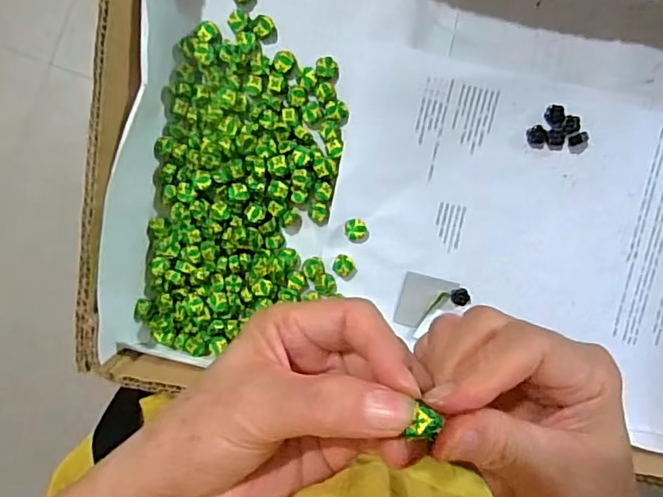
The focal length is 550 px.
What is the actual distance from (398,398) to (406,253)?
0.176 m

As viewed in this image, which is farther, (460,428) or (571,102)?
(571,102)

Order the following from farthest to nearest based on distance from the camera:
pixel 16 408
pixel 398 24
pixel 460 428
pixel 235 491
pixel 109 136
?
pixel 16 408, pixel 398 24, pixel 109 136, pixel 235 491, pixel 460 428

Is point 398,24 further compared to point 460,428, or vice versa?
point 398,24

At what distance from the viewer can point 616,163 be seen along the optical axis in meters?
0.339

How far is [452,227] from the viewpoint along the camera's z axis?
1.152 feet

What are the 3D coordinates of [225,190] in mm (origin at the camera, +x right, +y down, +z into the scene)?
(-62, -35, 337)

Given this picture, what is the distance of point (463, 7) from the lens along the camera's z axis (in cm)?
33.2

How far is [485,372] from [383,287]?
0.171m

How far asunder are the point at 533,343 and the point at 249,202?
19.9 centimetres

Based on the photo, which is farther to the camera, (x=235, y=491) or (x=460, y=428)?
(x=235, y=491)

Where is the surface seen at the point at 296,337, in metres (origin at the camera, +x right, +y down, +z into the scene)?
(-0.013, 0.035, 0.221)

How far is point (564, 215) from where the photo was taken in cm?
34.7

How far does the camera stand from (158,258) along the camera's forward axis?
344 mm

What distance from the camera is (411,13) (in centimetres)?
32.6

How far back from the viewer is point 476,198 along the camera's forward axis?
0.348 metres

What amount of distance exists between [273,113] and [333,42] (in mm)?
56

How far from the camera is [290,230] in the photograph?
13.82 inches

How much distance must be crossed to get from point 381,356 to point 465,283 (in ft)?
0.575

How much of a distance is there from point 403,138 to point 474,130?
45 mm

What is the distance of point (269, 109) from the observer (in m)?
0.332

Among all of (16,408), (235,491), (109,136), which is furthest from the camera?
(16,408)

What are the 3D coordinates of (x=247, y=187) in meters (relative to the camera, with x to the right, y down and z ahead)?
(-0.049, -0.036, 0.333)
